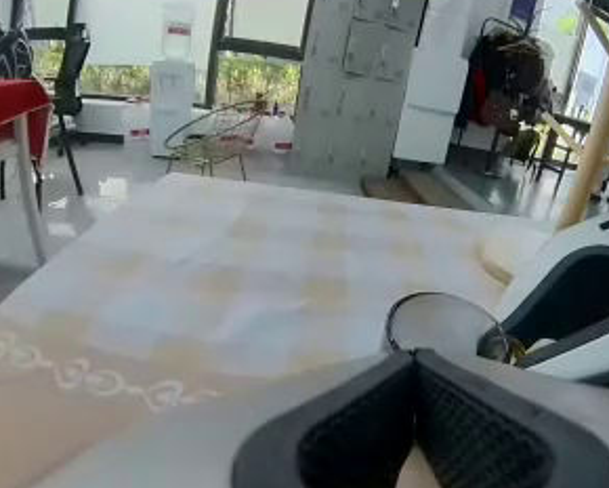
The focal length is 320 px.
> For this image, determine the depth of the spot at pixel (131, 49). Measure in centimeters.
Roughly 293.4 centimeters.
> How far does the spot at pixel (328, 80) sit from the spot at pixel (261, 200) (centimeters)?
Straight line: 246.1 centimeters.
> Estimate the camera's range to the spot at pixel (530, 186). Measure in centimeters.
Looks like 245.0 centimeters.
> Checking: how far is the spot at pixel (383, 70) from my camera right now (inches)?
92.7 inches.
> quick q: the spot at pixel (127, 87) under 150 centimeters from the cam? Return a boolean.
False
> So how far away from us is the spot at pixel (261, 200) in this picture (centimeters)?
Roughly 34.9 centimeters from the viewpoint.
